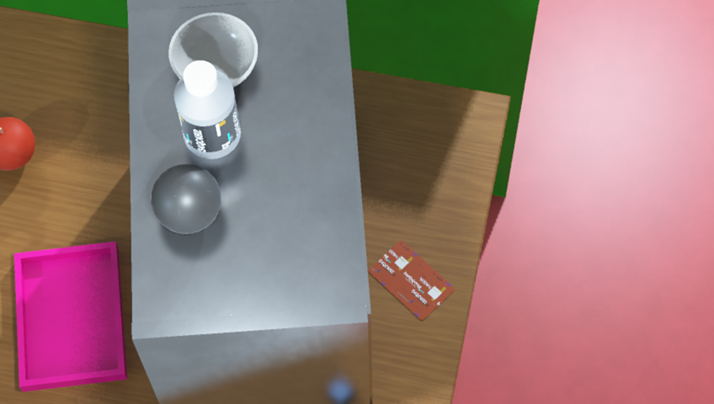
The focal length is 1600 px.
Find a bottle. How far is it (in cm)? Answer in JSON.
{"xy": [207, 111], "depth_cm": 147.3}
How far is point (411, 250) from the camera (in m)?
1.81
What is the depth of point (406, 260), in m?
1.81
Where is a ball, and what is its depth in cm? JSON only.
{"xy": [186, 199], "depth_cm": 146.6}
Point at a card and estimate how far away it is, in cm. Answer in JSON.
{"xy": [411, 279], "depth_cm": 180.1}
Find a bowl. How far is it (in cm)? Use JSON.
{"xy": [215, 45], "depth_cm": 160.0}
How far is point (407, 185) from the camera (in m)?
1.85
